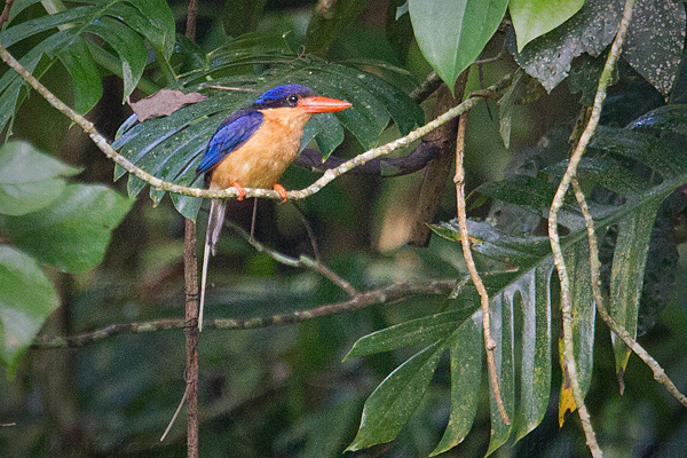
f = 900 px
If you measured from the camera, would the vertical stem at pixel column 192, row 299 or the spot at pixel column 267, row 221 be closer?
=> Should be the vertical stem at pixel column 192, row 299.
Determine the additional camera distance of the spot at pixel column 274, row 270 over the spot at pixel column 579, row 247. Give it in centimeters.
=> That's about 30.6cm.
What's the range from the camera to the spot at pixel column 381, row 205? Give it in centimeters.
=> That's 94.8cm.
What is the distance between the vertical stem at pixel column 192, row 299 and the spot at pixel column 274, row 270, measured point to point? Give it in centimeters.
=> About 23.8cm, straight-line.
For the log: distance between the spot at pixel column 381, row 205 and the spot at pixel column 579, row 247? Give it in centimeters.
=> roughly 35.4cm
